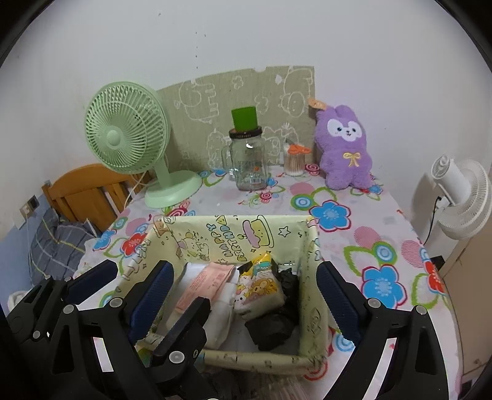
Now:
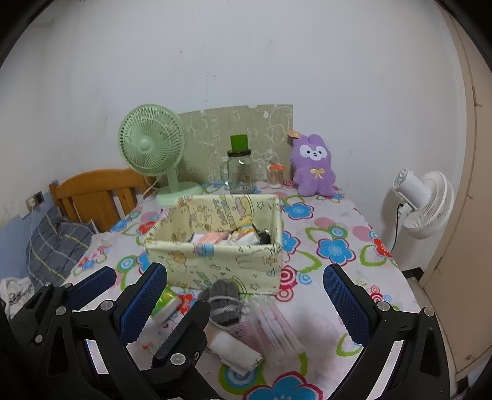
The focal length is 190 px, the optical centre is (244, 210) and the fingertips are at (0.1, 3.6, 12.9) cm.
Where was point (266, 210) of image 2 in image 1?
[293, 239]
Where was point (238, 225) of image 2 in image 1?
[249, 258]
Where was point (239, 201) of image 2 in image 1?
[249, 226]
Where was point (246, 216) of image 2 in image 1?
[260, 247]
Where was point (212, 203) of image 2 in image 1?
[207, 229]
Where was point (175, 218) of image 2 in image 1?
[152, 254]
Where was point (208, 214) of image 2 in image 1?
[203, 242]
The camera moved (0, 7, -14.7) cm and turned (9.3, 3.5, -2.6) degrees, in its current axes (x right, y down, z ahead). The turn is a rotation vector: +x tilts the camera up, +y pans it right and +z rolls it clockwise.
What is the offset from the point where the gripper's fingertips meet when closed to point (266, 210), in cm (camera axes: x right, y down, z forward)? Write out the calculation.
In image 1: (293, 239)
Lens distortion: small
With the camera's turn undone = (293, 239) rotated by (-9.3, -3.5, 2.6) degrees = (280, 273)
Shift in y = 273 − 210 = 63 px
Pixels from centre = 273 − 210 = 63 px
Depth = (focal length × move down − pixels from centre × move ahead) ÷ shift = (190 × 7 − 63 × (-14.7)) ÷ 63 = (1330 − (-926.1)) ÷ 63 = 2256.1 ÷ 63 = 35.8 cm
Right of the camera = (x − centre x) × depth ÷ focal length = (266 − 244) × 35.8 ÷ 190 = 4.1 cm
Down from the camera = (y − centre y) × depth ÷ focal length = (210 − 210) × 35.8 ÷ 190 = 0.0 cm
From the fingertips = (right, down, depth) − fingertips = (4.1, 0.0, 35.8) − (0.1, 3.6, 12.9) = (4.0, -3.6, 22.9) cm
If I closed now, would that point be between the fingertips? no
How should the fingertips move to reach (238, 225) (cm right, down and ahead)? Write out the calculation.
In image 1: (249, 258)
Lens distortion: small
With the camera's turn undone = (249, 258) rotated by (-9.3, -3.5, 2.6) degrees = (234, 292)
Shift in y = 292 − 225 = 67 px
Pixels from centre = 292 − 210 = 82 px
Depth = (focal length × move down − pixels from centre × move ahead) ÷ shift = (190 × 7 − 82 × (-14.7)) ÷ 67 = (1330 − (-1205.4)) ÷ 67 = 2535.4 ÷ 67 = 37.8 cm
Right of the camera = (x − centre x) × depth ÷ focal length = (238 − 244) × 37.8 ÷ 190 = -1.2 cm
Down from the camera = (y − centre y) × depth ÷ focal length = (225 − 210) × 37.8 ÷ 190 = 3.0 cm
From the fingertips = (right, down, depth) − fingertips = (-1.2, 3.0, 37.8) − (0.1, 3.6, 12.9) = (-1.3, -0.6, 24.9) cm
If I closed now, would that point be between the fingertips? no
